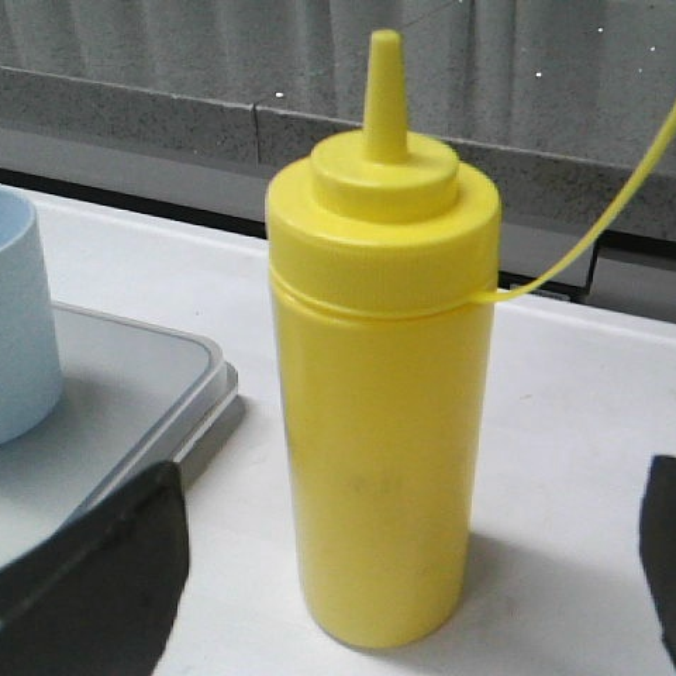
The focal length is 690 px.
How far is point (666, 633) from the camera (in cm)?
10.8
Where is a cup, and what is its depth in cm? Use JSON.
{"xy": [13, 351], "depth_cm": 25.0}
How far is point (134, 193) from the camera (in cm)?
52.8
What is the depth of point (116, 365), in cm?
31.3
